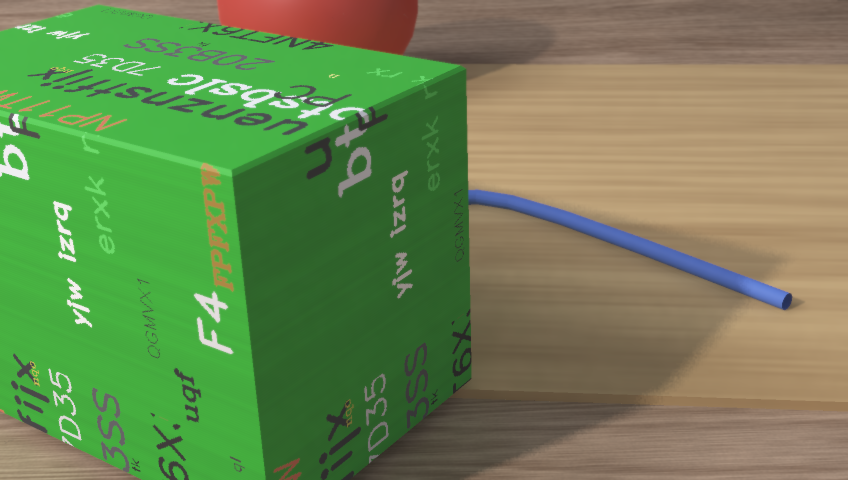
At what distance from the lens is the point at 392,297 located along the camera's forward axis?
23.9cm

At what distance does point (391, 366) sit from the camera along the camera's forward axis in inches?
9.63

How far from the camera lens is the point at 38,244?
0.765ft

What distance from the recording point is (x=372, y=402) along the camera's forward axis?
0.242 meters

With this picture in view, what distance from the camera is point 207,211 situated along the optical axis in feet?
0.651

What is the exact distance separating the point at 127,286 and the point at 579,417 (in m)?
0.107

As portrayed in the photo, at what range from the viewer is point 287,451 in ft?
0.725

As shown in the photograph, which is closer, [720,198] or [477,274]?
[477,274]

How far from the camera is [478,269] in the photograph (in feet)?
1.081

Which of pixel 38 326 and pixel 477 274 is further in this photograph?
pixel 477 274

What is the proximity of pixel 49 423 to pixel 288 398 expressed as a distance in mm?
71

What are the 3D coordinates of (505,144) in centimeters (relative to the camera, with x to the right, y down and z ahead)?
(3.0, -3.5, 42.1)

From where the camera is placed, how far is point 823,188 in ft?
1.228

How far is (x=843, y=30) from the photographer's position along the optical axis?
554 millimetres

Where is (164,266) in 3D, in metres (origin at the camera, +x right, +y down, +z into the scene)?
(-0.047, 0.005, 0.211)

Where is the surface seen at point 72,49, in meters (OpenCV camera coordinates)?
(-0.080, -0.043, 0.264)

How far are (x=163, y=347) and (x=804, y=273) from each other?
0.185 m

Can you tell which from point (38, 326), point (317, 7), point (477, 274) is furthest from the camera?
point (317, 7)

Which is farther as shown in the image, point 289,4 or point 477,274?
point 289,4

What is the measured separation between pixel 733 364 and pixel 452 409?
0.227 ft

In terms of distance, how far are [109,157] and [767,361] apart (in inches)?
6.41

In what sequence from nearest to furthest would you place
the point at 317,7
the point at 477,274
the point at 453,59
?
the point at 477,274, the point at 317,7, the point at 453,59

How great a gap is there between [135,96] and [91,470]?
83 mm
